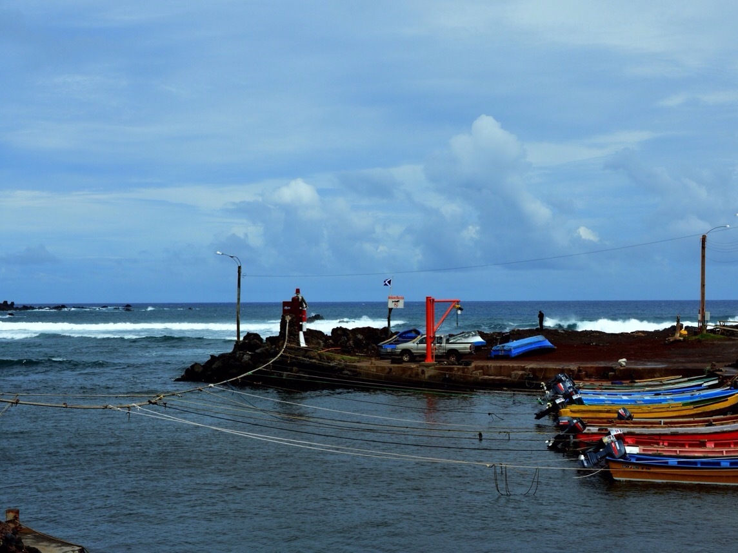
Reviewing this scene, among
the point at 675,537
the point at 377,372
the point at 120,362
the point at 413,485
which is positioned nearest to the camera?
the point at 675,537

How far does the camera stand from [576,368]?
3638 centimetres

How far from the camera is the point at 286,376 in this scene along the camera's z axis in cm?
3842

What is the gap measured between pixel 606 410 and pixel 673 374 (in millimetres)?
9520

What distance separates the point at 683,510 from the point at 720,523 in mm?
1071

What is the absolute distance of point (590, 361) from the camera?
39.4 m

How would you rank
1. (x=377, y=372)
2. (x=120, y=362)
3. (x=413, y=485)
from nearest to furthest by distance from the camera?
(x=413, y=485) < (x=377, y=372) < (x=120, y=362)

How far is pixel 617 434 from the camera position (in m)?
20.6

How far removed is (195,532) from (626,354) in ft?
108

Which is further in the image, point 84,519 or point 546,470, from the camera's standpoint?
point 546,470

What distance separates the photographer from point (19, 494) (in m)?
18.8

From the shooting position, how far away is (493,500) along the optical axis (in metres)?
18.3

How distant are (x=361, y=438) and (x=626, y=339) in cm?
3690

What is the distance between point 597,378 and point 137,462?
21614 millimetres

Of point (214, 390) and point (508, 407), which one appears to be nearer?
point (508, 407)

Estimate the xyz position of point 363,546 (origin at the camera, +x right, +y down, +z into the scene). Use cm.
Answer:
(-11, 517, 1504)

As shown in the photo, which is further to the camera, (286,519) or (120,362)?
(120,362)

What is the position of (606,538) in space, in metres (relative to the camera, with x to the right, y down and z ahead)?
(4.61, 5.09, 15.39)

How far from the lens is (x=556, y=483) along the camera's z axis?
19.7 meters

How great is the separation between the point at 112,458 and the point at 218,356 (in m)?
21.6

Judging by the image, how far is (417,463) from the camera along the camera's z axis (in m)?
22.1

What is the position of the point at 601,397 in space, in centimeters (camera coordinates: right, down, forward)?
(857, 447, 2927)

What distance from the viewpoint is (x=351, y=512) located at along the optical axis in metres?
17.4
